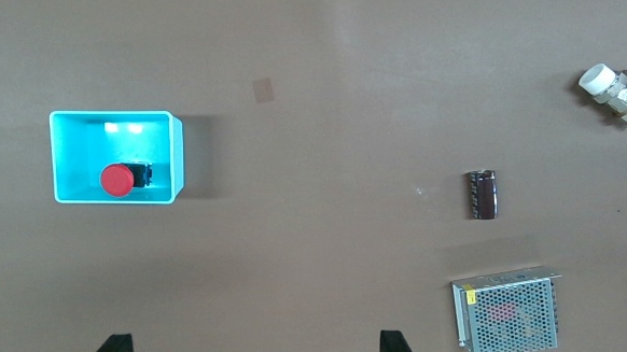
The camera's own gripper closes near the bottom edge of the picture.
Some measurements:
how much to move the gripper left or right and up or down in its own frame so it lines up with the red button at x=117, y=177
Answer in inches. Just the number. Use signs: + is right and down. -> [-7.2, -1.7]
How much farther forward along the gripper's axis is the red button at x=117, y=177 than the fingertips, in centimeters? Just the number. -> 32.0
